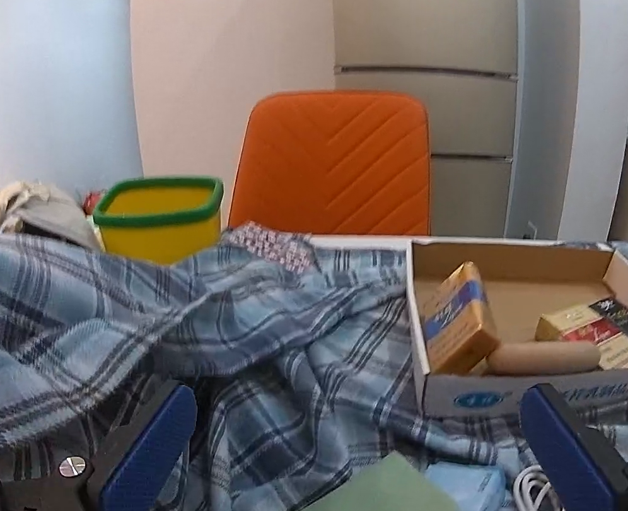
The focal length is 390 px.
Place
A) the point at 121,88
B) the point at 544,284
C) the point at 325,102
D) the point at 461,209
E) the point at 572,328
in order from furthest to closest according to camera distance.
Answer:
the point at 121,88, the point at 461,209, the point at 325,102, the point at 544,284, the point at 572,328

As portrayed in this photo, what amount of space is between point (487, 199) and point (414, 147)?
56.8cm

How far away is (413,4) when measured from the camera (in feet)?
2.777

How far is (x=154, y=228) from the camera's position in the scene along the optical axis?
34.9cm

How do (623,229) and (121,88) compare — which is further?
(121,88)

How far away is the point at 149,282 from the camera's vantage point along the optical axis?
0.236 m

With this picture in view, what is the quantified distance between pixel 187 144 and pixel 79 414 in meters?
1.655

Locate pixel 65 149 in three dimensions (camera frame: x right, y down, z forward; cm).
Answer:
(-194.7, -82.6, 248.2)

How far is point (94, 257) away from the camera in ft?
0.624

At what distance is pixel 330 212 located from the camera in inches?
27.22

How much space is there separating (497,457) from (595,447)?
0.434 feet

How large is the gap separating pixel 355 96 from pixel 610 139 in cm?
97.7

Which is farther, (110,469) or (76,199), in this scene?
(76,199)

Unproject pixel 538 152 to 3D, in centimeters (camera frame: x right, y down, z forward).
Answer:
(84.4, -40.6, 126.1)

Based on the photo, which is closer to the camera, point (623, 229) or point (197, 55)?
point (623, 229)

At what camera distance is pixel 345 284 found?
37.3 centimetres

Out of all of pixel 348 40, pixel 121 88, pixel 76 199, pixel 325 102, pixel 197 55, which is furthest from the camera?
pixel 121 88

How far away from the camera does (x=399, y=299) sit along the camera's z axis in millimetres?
352

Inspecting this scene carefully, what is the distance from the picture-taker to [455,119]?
0.971 meters

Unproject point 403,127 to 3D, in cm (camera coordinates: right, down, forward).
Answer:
(14.6, -21.5, 61.3)

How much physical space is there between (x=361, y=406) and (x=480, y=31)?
1.034m

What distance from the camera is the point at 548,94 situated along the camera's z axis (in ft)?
3.733

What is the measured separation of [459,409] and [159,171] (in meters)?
1.717
